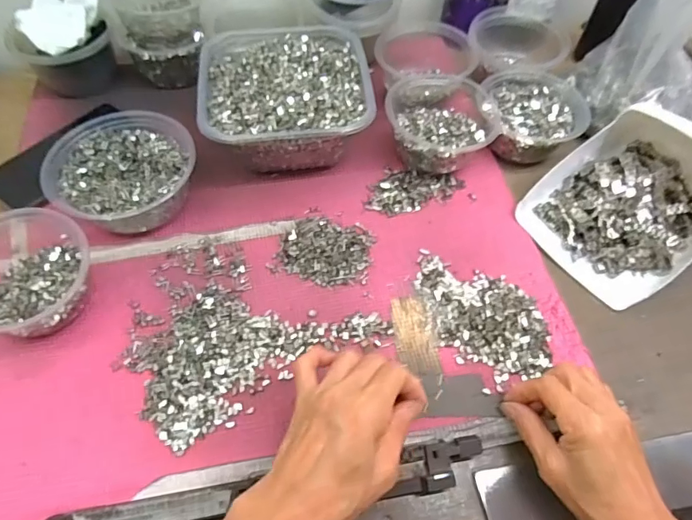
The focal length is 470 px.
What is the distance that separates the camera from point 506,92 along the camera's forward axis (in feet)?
1.748

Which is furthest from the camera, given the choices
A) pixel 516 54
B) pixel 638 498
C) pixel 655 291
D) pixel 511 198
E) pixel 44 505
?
pixel 516 54

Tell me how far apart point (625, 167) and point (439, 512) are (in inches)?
14.77

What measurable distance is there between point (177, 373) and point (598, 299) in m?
0.386

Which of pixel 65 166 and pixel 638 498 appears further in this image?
pixel 65 166

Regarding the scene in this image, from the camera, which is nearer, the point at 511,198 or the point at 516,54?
the point at 511,198

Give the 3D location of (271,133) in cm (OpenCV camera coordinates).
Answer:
(-7.0, -11.9, 44.4)

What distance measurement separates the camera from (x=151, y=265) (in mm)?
450

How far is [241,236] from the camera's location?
469mm

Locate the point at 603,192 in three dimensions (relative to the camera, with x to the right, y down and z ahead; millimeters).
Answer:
(257, -67, 472)

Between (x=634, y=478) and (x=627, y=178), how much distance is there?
29.3cm

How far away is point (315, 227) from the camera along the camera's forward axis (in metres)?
0.469

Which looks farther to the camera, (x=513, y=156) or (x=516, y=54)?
(x=516, y=54)

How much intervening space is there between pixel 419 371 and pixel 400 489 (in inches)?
3.69

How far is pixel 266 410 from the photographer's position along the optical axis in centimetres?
38.1

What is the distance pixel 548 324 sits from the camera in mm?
422

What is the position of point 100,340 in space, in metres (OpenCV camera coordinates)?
(-0.211, 0.069, 0.408)

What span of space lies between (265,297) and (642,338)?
34.7 centimetres

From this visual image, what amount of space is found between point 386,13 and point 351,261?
333mm

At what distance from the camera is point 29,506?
1.119 ft

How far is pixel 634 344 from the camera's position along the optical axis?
0.427 metres

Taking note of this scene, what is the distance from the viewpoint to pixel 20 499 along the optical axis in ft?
1.120

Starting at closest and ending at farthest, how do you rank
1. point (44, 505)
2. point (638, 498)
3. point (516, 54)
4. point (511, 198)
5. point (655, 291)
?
point (638, 498) → point (44, 505) → point (655, 291) → point (511, 198) → point (516, 54)
